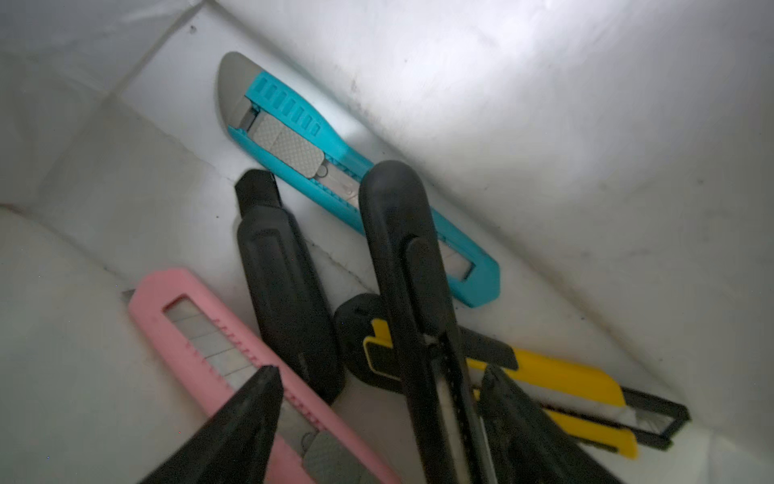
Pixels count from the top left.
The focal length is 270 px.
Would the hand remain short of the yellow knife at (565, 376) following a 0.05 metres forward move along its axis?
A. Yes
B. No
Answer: B
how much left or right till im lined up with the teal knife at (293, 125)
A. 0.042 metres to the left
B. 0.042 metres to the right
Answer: A
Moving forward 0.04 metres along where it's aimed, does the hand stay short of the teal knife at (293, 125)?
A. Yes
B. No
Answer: A
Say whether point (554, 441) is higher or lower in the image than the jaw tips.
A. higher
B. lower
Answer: B
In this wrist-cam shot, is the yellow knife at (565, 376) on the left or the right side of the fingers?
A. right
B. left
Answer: A
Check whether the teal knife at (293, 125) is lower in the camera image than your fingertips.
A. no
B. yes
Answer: A
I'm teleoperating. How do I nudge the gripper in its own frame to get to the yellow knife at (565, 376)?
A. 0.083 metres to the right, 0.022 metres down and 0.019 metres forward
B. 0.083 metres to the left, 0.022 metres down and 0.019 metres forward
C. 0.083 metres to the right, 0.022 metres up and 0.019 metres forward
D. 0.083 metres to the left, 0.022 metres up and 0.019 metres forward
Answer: A
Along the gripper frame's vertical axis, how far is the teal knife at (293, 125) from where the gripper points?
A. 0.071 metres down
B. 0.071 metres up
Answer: B
